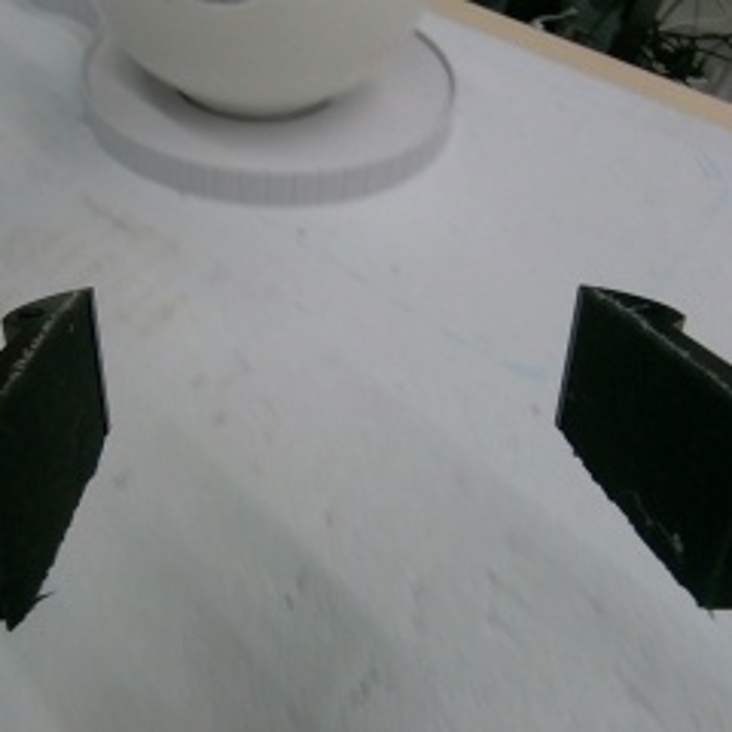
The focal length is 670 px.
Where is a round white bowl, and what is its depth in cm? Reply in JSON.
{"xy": [260, 56], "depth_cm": 22.7}
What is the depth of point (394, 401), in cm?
19.7
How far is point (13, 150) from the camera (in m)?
0.269
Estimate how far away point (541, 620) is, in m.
0.158
